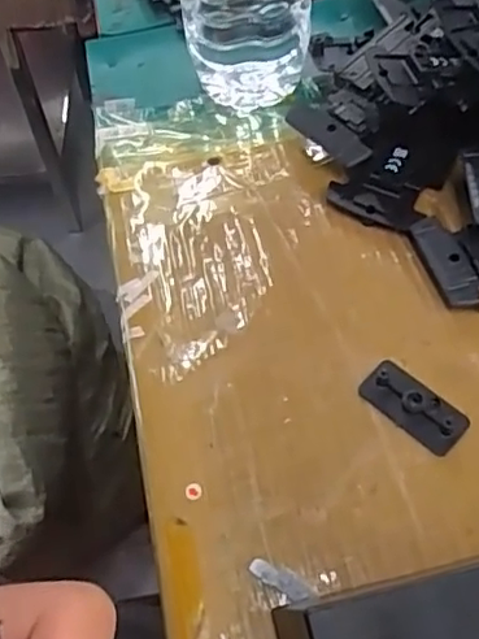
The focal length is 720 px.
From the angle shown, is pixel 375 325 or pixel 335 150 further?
pixel 335 150

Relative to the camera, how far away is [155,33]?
415 millimetres

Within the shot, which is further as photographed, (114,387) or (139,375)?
(114,387)

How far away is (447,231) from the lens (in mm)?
325

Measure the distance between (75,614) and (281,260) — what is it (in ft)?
0.674

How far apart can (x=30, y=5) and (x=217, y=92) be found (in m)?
0.590

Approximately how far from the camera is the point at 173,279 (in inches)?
12.96

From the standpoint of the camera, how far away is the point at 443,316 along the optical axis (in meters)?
0.310

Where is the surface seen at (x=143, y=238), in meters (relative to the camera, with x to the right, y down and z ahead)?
(-0.047, -0.040, 0.344)

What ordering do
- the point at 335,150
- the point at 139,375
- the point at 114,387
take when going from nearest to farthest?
1. the point at 139,375
2. the point at 335,150
3. the point at 114,387

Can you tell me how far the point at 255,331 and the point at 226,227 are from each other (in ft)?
0.190

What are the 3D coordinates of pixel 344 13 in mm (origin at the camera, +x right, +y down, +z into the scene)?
(63, -185, 422)

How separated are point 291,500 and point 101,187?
0.183m

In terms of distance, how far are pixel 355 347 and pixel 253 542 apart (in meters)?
0.088

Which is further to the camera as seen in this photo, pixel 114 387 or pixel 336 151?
pixel 114 387

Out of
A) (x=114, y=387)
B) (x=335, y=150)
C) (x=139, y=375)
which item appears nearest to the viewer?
(x=139, y=375)

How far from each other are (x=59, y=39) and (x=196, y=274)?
124.1 cm

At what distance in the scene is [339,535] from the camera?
27.0 cm

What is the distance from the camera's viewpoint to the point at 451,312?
31.0 cm

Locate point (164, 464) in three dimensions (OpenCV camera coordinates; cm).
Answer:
(-3.0, 5.5, 28.8)

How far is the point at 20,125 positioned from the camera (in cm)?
160.3

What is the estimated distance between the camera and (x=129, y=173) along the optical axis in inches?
14.38

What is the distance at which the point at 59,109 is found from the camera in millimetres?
1540
